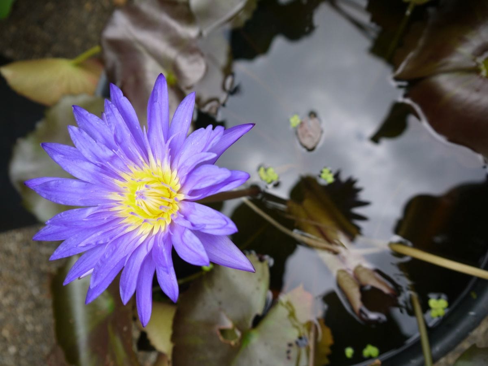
d(the floating debris seen at x=310, y=131, the yellow center of flower seen at x=148, y=198):
5 inches.
the surface at x=329, y=81 depth value:
13 inches.
the yellow-green leaf seen at x=161, y=327 depth from viewpoint:
12 inches.
the water lily pad seen at x=39, y=158 distance to camera:
13 inches.
